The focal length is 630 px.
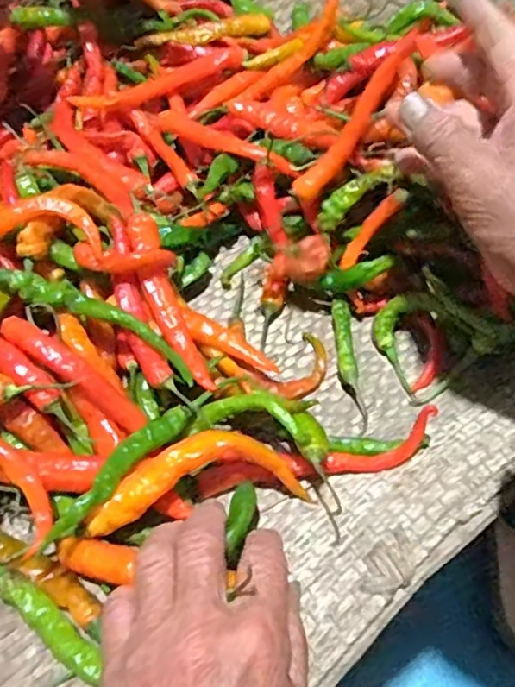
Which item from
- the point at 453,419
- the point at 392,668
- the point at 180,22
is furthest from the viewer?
the point at 392,668

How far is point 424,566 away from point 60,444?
0.638ft

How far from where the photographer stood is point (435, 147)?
0.282 m

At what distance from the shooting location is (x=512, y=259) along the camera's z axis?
0.266m

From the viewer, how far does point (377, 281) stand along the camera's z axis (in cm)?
41.0

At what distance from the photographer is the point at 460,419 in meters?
0.366

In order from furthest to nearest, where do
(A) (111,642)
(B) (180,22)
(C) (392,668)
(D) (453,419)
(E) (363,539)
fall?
(C) (392,668) > (B) (180,22) > (D) (453,419) > (E) (363,539) > (A) (111,642)

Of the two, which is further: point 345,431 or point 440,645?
point 440,645

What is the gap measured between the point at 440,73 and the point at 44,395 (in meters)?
0.266

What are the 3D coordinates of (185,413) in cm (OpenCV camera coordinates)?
(-3.9, 3.7, 33.6)

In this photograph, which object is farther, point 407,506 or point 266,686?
point 407,506

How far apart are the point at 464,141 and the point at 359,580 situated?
0.694 ft

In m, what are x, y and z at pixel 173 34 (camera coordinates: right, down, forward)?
(-0.070, -0.258, 0.513)

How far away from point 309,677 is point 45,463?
15.8 cm

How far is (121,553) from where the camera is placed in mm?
299

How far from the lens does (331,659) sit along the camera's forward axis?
28.7cm

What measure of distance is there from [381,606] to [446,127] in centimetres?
22.4

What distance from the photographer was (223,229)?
43.6cm

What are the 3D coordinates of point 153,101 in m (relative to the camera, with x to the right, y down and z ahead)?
(-0.078, -0.182, 0.464)

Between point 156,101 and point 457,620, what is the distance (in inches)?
22.92

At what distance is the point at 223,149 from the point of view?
416mm

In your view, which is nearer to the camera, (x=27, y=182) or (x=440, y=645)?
(x=27, y=182)

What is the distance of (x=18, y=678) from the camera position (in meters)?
0.286
